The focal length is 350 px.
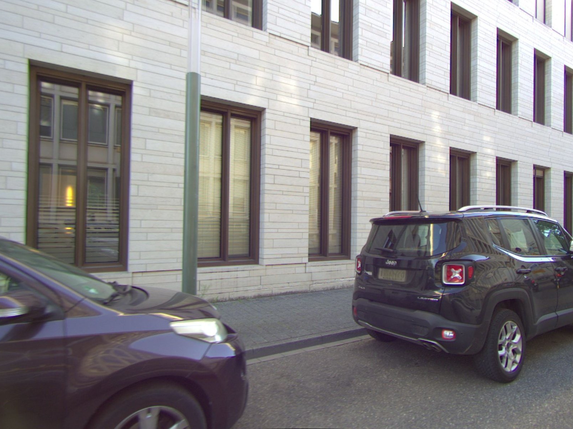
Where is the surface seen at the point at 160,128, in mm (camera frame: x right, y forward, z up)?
(-2101, 6060, 1397)

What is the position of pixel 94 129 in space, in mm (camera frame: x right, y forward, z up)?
(-5512, 10463, 2337)

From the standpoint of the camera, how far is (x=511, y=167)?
39.0 feet

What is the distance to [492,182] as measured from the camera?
36.2 feet

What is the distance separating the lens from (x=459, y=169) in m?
10.9

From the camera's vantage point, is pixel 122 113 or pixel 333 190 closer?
pixel 122 113

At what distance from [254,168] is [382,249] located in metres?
3.93

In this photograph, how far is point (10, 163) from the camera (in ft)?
16.7

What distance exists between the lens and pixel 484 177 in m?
10.9

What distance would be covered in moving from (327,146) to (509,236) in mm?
5012

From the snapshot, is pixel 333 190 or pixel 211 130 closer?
pixel 211 130

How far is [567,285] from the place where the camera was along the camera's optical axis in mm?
4066

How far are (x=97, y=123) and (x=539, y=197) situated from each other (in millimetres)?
15274

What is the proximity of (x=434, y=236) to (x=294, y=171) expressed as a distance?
4175 millimetres

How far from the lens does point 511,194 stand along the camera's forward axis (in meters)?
11.8

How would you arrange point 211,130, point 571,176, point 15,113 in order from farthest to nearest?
point 571,176 > point 211,130 > point 15,113

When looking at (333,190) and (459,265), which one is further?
(333,190)

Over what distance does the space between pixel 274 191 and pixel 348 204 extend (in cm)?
212

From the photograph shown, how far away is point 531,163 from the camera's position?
41.8ft

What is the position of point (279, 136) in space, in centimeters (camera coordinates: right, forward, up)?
(-12, 719, 153)

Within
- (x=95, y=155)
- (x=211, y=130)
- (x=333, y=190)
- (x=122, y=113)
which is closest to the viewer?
(x=122, y=113)

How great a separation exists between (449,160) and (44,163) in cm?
1142

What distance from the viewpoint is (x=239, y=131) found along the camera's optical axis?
733 cm
